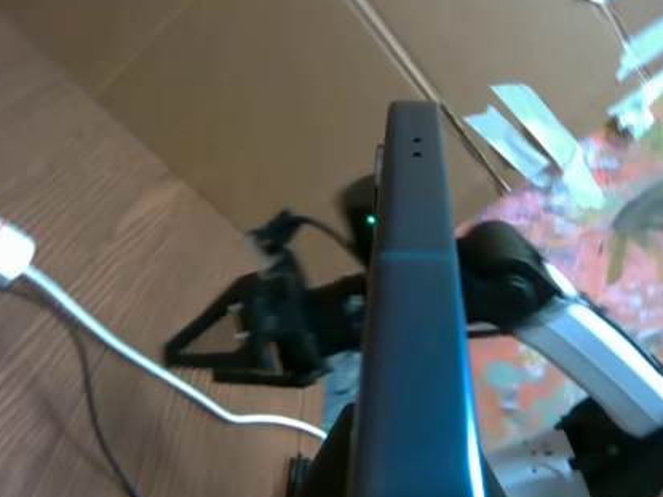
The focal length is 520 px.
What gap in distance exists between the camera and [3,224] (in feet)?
1.90

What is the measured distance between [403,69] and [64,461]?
2.338 feet

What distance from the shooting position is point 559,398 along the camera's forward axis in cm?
124.8

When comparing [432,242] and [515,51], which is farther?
[515,51]

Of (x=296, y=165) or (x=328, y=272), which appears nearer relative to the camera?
(x=296, y=165)

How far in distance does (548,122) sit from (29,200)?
2.641 feet

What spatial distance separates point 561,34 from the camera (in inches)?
32.37

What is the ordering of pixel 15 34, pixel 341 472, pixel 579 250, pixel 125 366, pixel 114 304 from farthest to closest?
pixel 579 250, pixel 15 34, pixel 114 304, pixel 125 366, pixel 341 472

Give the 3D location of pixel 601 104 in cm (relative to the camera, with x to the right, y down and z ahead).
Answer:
(48.1, -25.7, 87.7)

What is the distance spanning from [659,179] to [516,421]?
690 mm

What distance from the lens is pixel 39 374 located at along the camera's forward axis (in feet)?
1.75

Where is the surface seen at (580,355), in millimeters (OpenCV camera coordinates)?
(207, 89, 413)

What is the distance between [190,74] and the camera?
880mm

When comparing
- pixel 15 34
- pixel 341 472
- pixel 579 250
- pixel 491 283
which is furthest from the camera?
pixel 579 250

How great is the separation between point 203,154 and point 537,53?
1.979 feet

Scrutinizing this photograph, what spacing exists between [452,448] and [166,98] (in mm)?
931

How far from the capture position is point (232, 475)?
641 mm

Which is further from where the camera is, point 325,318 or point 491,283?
point 325,318

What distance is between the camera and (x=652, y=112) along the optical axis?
88.2 centimetres

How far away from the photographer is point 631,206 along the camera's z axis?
97.6 centimetres

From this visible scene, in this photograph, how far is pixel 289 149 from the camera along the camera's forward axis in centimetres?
93.9

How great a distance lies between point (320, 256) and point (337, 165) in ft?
0.64

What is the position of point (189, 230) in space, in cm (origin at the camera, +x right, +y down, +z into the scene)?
(-23.2, -2.9, 88.5)
